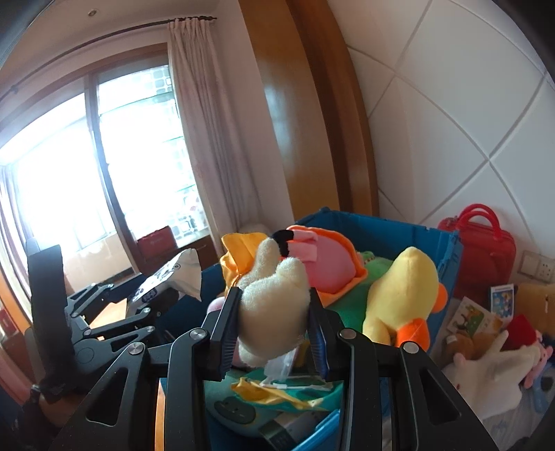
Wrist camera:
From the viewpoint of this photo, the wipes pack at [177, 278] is 7.5 inches away.
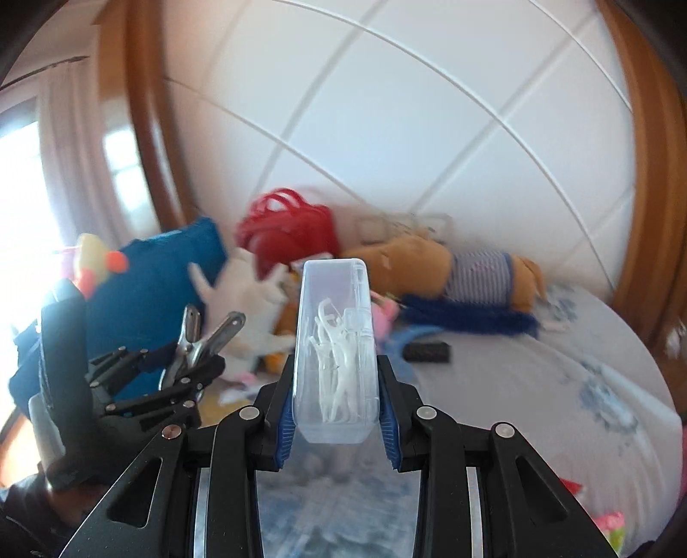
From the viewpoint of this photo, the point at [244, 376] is 18.4 inches away.
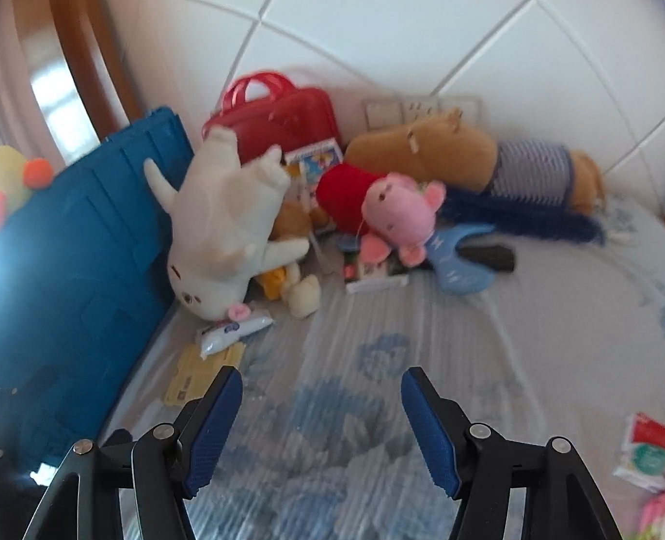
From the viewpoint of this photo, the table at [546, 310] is 12.3 inches away.
